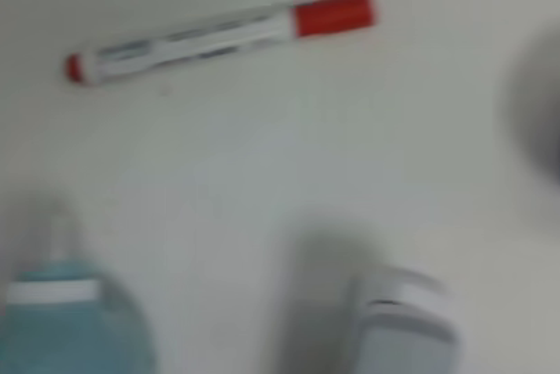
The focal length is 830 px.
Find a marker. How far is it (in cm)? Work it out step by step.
Position in the image: (220, 33)
Edge pixels: (67, 69), (374, 4)
Span in pixels = √((374 − 67)² + (69 − 4)²) = 314 px
Physical span ≈ 14.0 cm
Distance = focal length × physical span / span in pixels = 830 × 14.0 / 314 = 37.0 cm
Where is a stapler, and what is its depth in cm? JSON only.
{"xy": [398, 349], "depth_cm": 29.4}
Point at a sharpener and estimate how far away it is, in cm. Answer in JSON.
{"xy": [68, 349], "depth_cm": 33.2}
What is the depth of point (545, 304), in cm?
37.1
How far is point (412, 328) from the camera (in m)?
0.299
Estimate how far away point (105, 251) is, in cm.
37.6
